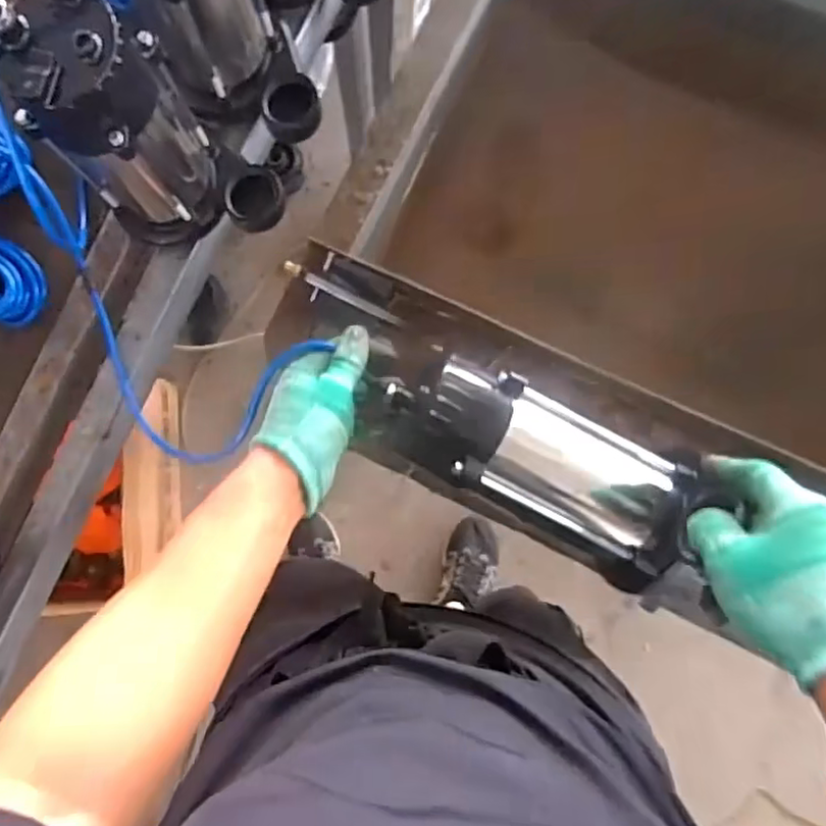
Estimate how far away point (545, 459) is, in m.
0.44
